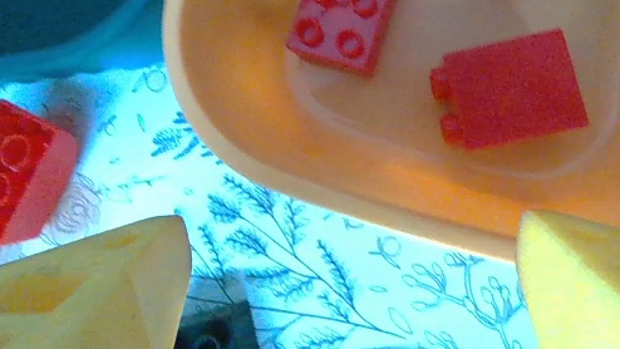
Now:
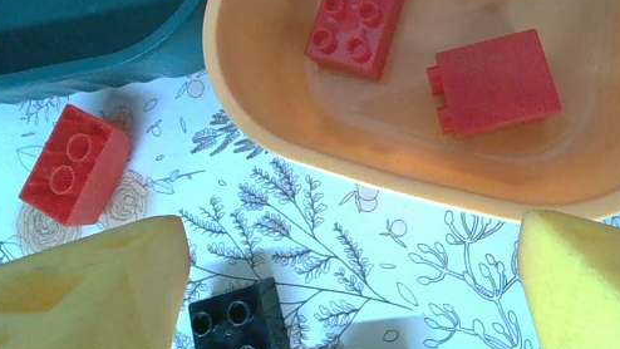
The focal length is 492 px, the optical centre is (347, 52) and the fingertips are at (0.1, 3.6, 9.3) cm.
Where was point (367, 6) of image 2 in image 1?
out of view
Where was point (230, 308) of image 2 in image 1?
[198, 345]
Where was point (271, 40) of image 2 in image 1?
[245, 33]
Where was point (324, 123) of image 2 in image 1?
[306, 133]
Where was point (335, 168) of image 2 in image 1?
[319, 197]
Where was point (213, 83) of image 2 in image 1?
[176, 83]
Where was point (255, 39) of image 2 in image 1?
[225, 31]
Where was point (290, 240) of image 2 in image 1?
[267, 258]
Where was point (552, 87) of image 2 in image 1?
[579, 98]
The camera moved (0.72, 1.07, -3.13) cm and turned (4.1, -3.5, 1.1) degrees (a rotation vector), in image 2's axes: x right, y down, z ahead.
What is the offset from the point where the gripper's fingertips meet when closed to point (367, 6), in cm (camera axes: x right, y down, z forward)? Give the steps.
Same point in image 1: out of view, so can't triangulate
Estimated depth: about 21.0 cm
Right of the camera = (x - centre x) * depth / focal length = (367 - 347) * 21.0 / 492 = 0.9 cm
Down from the camera = (y - centre y) * depth / focal length = (6 - 52) * 21.0 / 492 = -2.0 cm
From the fingertips = (right, down, depth) - fingertips = (0.9, -2.0, 21.0) - (0.1, 3.6, 9.3) = (0.8, -5.6, 11.7) cm
Between the fingers? no
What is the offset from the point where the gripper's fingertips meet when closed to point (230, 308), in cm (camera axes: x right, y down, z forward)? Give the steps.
Same point in image 1: (198, 345)
Lens distortion: small
Corrected for the turn = (198, 345) rotated by (-4.1, 3.5, -1.1) degrees = (230, 392)
Parallax in y = 392 - 308 = 84 px
Pixels from centre = 392 - 52 = 340 px
Depth = (focal length * move down - pixels from centre * move ahead) / parallax = (492 * 1.07 - 340 * (-3.13)) / 84 = (526.44 - (-1064.2)) / 84 = 1590.64 / 84 = 18.9 cm
Right of the camera = (x - centre x) * depth / focal length = (230 - 347) * 18.9 / 492 = -4.5 cm
Down from the camera = (y - centre y) * depth / focal length = (308 - 52) * 18.9 / 492 = 9.8 cm
From the fingertips = (right, down, depth) - fingertips = (-4.5, 9.8, 18.9) - (0.1, 3.6, 9.3) = (-4.6, 6.2, 9.6) cm
Between the fingers? no
